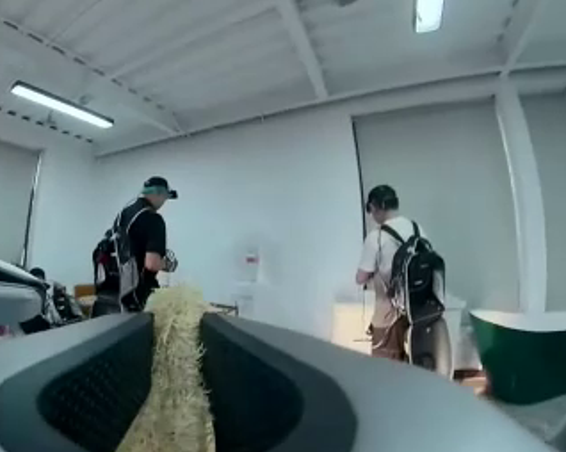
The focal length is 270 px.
If I drew a straight line from the surface at (13, 212) to the surface at (9, 255), how long would it be?
[A] 0.6 m
[B] 0.3 m
A
Tell me if the surface at (365, 96) is nearer to the camera than 4 m.
[A] Yes
[B] No
A
How far does the camera sit from the surface at (34, 237)?
[A] 1.0 m
[B] 1.6 m
[C] 2.7 m
C
Which is further into the scene, the surface at (9, 255) or the surface at (401, 353)?
[A] the surface at (9, 255)
[B] the surface at (401, 353)
A
